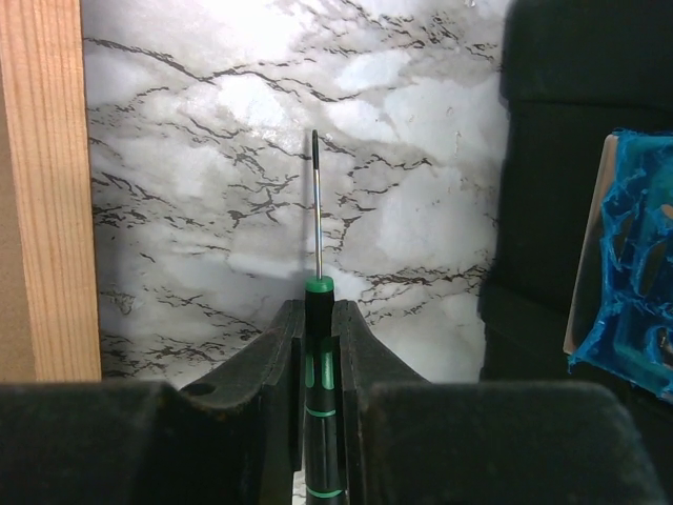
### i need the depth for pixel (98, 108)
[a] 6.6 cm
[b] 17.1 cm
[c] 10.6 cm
[c] 10.6 cm

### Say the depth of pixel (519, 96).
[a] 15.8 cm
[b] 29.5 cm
[a] 15.8 cm

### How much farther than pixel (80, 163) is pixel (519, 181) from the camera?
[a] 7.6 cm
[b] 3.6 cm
[a] 7.6 cm

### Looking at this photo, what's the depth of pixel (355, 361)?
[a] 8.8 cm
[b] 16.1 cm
[a] 8.8 cm

